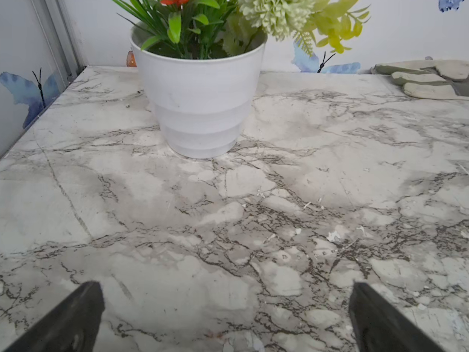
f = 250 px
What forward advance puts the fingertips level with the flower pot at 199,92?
~14.7 centimeters
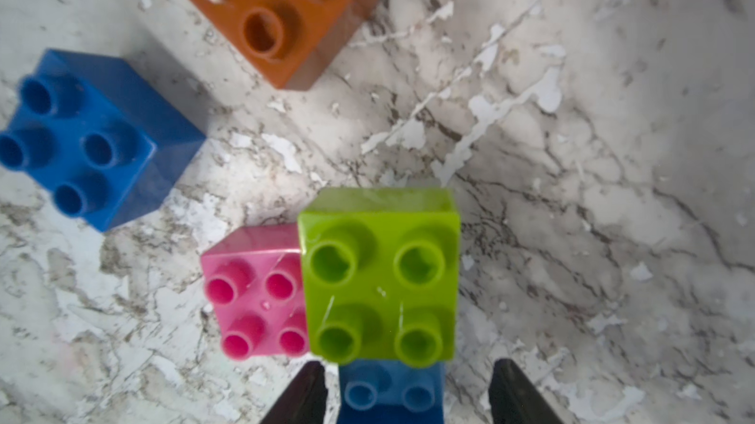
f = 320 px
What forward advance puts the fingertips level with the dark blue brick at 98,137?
~1.1 centimeters
